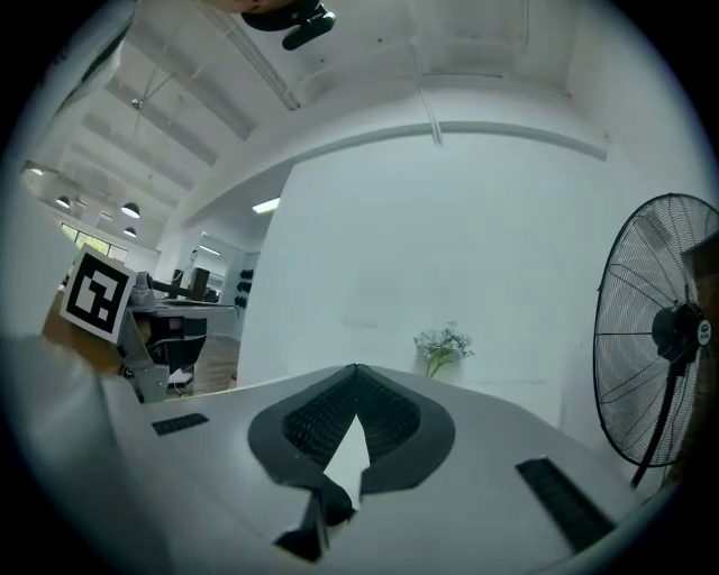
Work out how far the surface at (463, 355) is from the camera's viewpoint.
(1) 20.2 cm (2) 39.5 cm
(2) 39.5 cm
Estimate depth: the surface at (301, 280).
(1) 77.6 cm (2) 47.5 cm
(1) 77.6 cm
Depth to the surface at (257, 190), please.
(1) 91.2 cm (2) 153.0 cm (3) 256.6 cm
(2) 153.0 cm
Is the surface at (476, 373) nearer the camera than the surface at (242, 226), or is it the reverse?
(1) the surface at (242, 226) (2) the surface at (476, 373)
(2) the surface at (476, 373)
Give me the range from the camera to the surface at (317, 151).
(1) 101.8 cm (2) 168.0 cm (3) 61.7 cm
(1) 101.8 cm
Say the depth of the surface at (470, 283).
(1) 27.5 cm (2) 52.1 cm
(2) 52.1 cm
